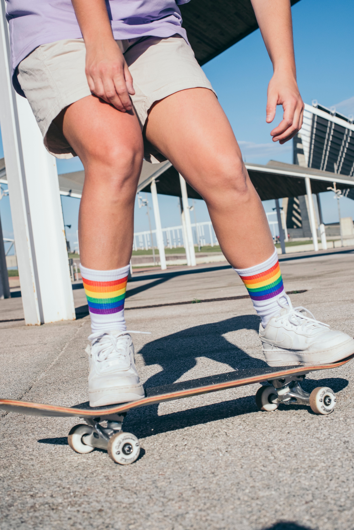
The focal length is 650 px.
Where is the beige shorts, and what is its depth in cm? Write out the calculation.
Pixel: (70, 80)
Opposite edges: (25, 94), (198, 66)
Size in pixels = √((198 - 25)² + (94 - 66)²) = 175 px
True size ≈ 41.1 cm
Distance = focal length × true size / size in pixels = 650 × 41.1 / 175 = 152.7 cm
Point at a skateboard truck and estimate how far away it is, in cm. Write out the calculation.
Pixel: (294, 395)
Opposite edges: (256, 393), (336, 399)
Size in pixels = √((336 - 256)² + (399 - 393)²) = 80 px
True size ≈ 18.1 cm
Distance = focal length × true size / size in pixels = 650 × 18.1 / 80 = 147.1 cm
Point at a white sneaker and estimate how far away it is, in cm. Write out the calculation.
Pixel: (112, 369)
Opposite edges: (109, 331), (115, 404)
Size in pixels = √((115 - 109)² + (404 - 331)²) = 73 px
True size ≈ 15.6 cm
Distance = focal length × true size / size in pixels = 650 × 15.6 / 73 = 138.9 cm
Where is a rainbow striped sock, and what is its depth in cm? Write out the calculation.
Pixel: (264, 286)
Opposite edges: (262, 263), (265, 326)
Size in pixels = √((265 - 262)² + (326 - 263)²) = 63 px
True size ≈ 15.2 cm
Distance = focal length × true size / size in pixels = 650 × 15.2 / 63 = 156.8 cm
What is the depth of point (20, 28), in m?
1.513
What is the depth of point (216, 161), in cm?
148.1
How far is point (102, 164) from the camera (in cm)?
143.4
